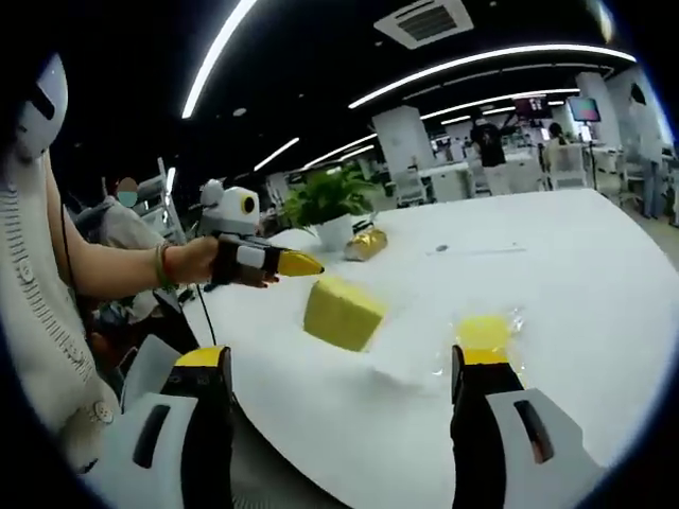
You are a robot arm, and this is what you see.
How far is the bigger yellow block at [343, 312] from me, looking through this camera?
23.6cm
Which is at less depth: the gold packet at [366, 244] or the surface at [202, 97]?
The gold packet at [366, 244]
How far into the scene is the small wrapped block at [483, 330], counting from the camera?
23.3cm
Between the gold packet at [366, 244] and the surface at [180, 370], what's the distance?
66.2cm
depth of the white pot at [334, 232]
87.9cm
